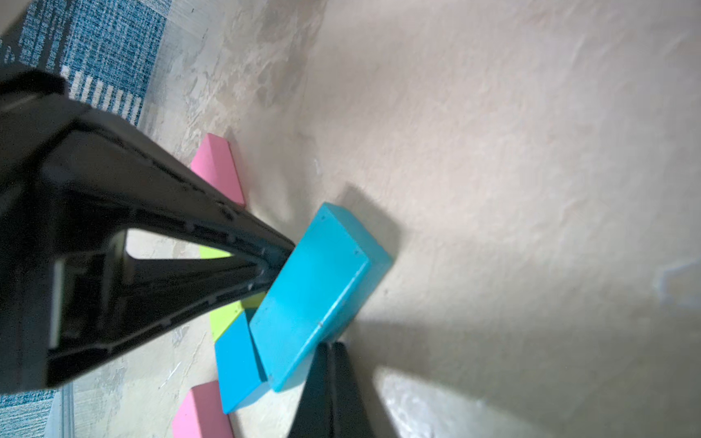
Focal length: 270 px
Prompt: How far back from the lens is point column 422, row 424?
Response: 3.2 inches.

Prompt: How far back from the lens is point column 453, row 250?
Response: 3.3 inches.

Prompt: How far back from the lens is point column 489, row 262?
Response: 3.0 inches.

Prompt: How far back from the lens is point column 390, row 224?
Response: 3.8 inches.

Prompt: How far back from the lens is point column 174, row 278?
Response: 3.9 inches.

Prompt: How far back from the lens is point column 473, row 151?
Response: 3.3 inches.

